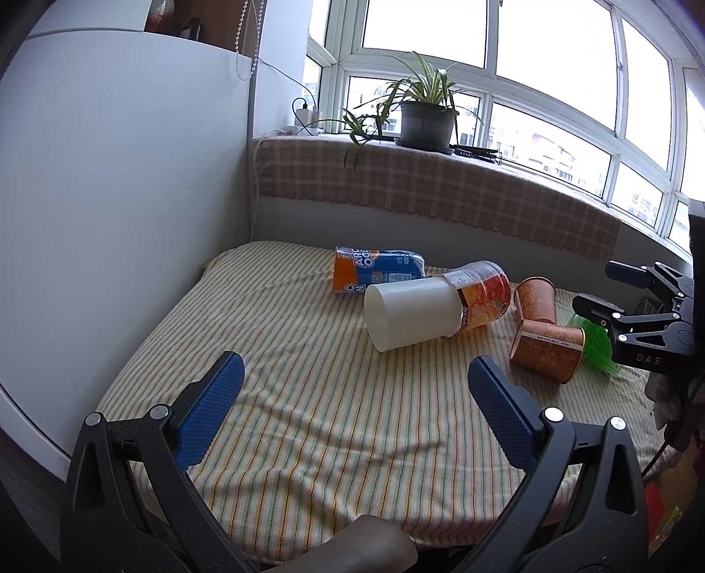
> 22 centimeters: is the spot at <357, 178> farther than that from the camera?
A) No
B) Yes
B)
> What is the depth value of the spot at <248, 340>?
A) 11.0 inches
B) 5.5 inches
A)
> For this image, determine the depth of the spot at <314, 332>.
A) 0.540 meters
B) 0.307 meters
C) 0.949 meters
B)
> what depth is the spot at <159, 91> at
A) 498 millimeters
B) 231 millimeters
B)
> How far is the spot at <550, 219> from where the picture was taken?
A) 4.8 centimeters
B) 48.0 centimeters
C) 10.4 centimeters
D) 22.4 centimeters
B)
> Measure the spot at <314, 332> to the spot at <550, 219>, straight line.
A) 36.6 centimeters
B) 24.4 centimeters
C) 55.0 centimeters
C)
